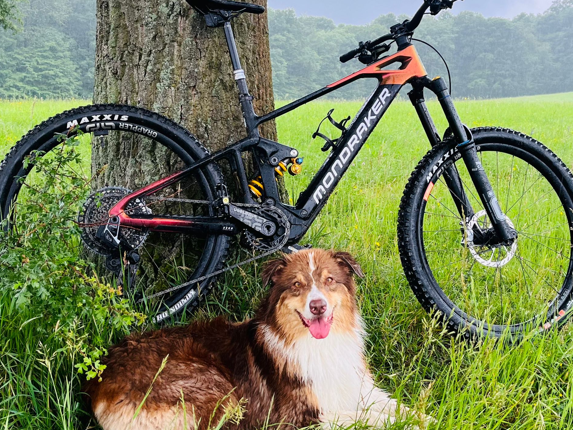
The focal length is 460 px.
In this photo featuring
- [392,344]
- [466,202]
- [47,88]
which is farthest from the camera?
[47,88]

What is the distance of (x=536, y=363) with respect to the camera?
2246 millimetres

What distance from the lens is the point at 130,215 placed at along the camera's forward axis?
2.56 metres

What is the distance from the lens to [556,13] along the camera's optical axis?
55.7 metres

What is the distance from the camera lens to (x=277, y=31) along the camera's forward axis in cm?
4205

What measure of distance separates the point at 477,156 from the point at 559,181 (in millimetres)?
576

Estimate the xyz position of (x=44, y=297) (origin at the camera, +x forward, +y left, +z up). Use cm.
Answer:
(189, 98, -34)

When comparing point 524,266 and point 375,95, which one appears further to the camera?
point 524,266

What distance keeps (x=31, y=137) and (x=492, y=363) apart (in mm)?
2531

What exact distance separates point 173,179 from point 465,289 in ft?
5.35

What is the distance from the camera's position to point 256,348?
7.05 feet

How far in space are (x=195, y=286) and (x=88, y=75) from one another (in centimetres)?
3268

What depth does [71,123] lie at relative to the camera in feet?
8.22

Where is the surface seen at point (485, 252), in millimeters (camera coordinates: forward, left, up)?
(2954, -1265, -234)

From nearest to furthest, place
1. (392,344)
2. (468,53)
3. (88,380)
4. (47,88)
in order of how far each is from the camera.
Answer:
1. (88,380)
2. (392,344)
3. (47,88)
4. (468,53)

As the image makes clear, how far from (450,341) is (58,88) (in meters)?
33.3

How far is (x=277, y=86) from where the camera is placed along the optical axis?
117 feet

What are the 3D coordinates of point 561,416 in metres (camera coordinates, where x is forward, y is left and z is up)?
(2.05, -1.21, -0.88)

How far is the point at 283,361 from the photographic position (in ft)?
6.87

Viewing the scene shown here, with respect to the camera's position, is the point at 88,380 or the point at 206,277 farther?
the point at 206,277

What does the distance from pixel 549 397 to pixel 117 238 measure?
2.28m

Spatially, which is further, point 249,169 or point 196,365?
point 249,169

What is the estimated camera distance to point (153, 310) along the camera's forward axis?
8.80 feet
